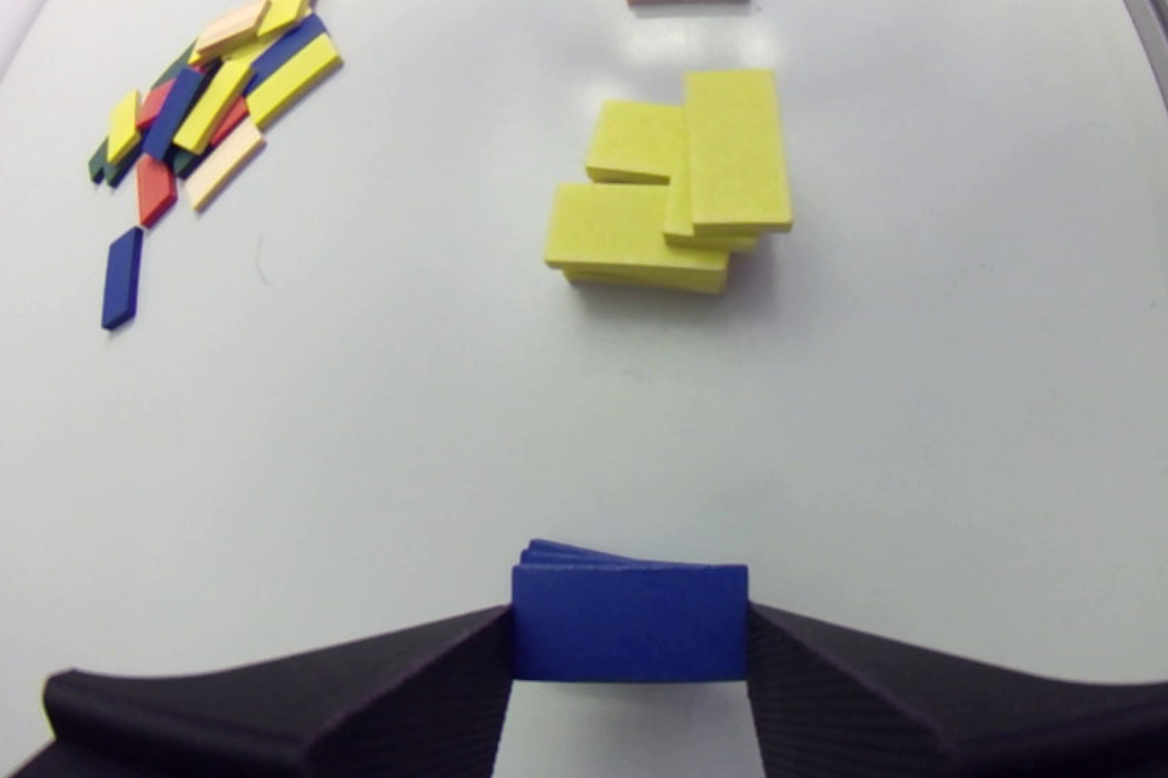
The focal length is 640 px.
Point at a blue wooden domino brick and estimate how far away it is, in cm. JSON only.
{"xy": [618, 620], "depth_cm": 14.1}
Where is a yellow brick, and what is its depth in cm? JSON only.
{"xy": [736, 166], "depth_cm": 12.3}
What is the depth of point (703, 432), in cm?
15.4
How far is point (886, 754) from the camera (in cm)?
6.2
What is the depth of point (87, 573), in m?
0.192
